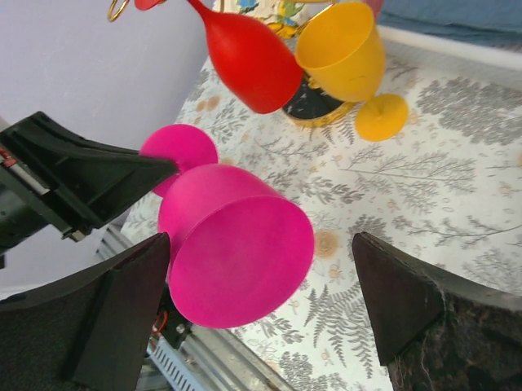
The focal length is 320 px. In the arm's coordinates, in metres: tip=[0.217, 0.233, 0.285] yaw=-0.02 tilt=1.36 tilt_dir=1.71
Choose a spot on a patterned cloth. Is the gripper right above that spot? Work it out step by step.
Patterned cloth: at (435, 191)
Spot straight below the gripper: (309, 258)
Error right in the picture: about 0.049 m
Error up in the picture: about 0.120 m
Picture right, in the arm's axes = (cos(yaw), sin(yaw)) = (cos(-0.02), sin(-0.02)) = (1.000, -0.020)
Picture up, in the arm's axes = (-sin(yaw), cos(yaw)) = (0.020, 1.000)
Move = error right * picture right + error up * picture up = 0.049 * (1.000, -0.020) + 0.120 * (0.020, 1.000) = (0.051, 0.119) m
New position = tip + move = (0.217, 0.233) + (0.051, 0.119) = (0.268, 0.352) m
Distance to move = sqrt(0.051^2 + 0.119^2) = 0.129 m
Lined up (within 0.02 m)? 0.129 >= 0.02, so no
